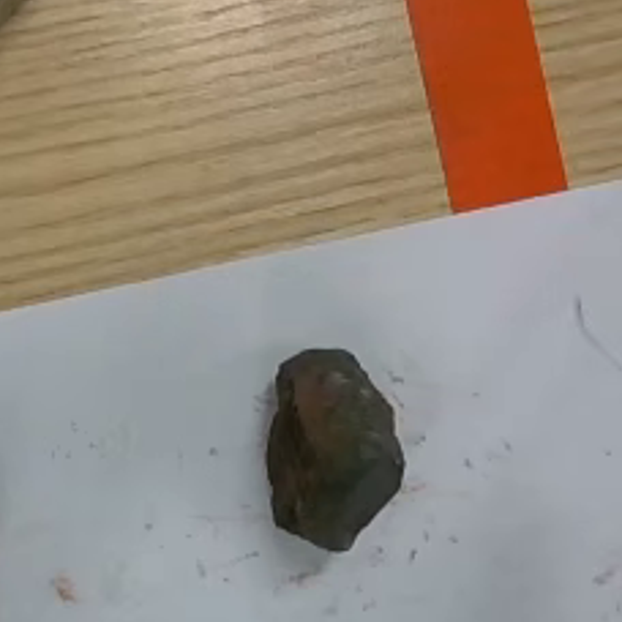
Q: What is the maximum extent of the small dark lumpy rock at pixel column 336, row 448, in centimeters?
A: 3.0 centimeters.
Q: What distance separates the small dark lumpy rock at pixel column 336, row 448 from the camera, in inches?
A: 5.9 inches.
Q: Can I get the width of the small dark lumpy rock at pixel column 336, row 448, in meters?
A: 0.021 meters.
